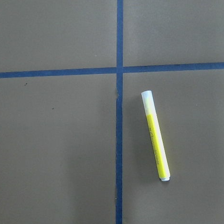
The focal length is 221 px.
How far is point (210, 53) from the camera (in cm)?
33.4
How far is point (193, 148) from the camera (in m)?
0.324
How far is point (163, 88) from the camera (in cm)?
33.9
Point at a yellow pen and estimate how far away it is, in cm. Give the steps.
Position in the image: (156, 136)
Edge pixels: (146, 91), (165, 180)
Size in pixels = sqrt((165 - 146)**2 + (180 - 91)**2) = 91 px
Physical size ~ 13.3 cm
Distance from the camera = focal length * physical size / size in pixels = 221 * 13.3 / 91 = 32.3 cm
